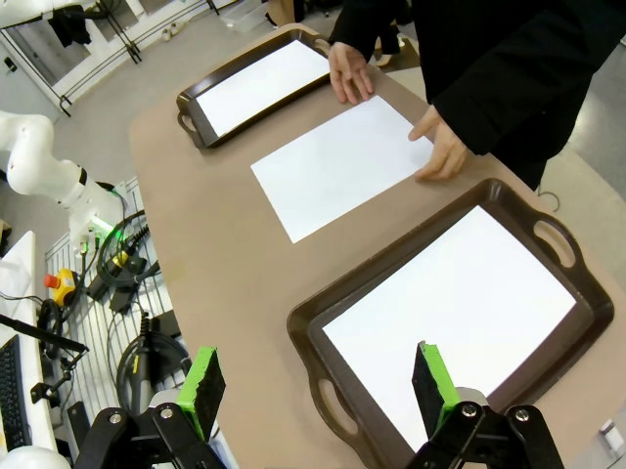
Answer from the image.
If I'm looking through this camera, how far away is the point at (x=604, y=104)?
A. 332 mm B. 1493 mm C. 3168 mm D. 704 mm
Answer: B
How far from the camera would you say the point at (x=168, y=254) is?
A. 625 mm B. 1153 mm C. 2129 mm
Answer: A
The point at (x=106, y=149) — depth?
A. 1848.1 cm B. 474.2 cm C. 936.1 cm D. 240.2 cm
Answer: D
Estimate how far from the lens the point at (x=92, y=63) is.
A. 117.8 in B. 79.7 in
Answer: A
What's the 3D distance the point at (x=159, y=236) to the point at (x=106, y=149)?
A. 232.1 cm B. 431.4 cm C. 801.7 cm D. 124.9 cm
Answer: A
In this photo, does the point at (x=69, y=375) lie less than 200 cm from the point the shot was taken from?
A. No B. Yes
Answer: B
